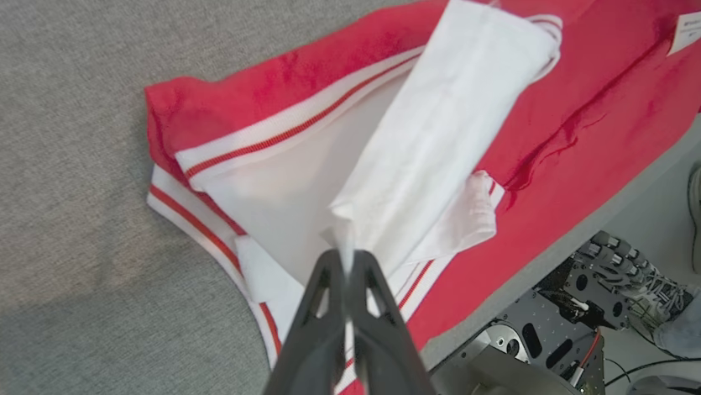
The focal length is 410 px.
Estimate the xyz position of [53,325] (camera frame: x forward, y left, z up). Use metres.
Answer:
(0.163, 0.122, -0.052)

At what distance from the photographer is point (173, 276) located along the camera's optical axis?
7.25 inches

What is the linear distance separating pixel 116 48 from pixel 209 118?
1.80 inches

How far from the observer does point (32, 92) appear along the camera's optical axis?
0.160 metres

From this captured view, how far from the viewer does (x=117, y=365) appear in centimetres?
17.6

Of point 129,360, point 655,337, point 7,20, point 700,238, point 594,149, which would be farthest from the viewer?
point 700,238

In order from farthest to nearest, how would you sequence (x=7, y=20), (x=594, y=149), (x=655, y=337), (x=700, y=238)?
(x=700, y=238)
(x=655, y=337)
(x=594, y=149)
(x=7, y=20)

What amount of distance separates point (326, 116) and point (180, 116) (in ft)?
0.209

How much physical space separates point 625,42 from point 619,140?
6.4 centimetres

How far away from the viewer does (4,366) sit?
0.510ft

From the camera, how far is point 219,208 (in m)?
0.191

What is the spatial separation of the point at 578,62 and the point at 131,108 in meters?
0.252

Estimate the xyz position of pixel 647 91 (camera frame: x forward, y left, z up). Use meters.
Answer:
(0.281, -0.205, 0.073)

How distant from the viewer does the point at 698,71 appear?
0.299 metres

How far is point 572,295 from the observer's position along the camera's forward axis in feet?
1.510

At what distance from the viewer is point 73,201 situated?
166 mm

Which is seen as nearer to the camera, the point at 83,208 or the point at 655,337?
the point at 83,208

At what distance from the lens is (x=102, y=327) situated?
172mm

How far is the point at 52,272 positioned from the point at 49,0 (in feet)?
0.349

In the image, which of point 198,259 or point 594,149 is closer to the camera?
point 198,259

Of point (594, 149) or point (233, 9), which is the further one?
point (594, 149)

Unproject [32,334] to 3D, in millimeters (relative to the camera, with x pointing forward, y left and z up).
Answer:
(160, 128, -55)

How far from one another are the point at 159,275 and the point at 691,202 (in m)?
0.817
